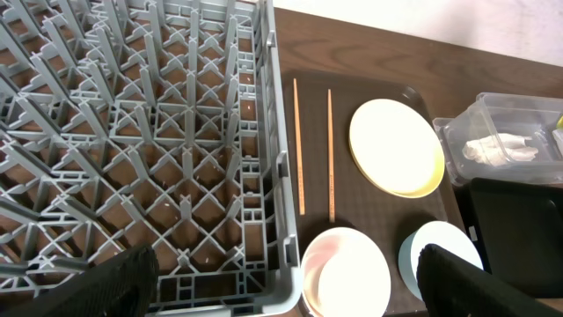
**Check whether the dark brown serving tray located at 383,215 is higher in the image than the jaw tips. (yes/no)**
yes

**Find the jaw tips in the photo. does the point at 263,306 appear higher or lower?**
lower

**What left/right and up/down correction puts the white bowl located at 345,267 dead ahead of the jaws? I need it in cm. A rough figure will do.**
right by 8, down by 23

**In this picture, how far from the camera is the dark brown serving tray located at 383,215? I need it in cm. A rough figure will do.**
45

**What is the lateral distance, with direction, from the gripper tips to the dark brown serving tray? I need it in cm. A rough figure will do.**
right by 16

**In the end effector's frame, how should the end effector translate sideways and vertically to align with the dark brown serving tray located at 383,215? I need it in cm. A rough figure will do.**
right by 16, down by 20

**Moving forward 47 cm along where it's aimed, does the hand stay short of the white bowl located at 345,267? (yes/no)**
no

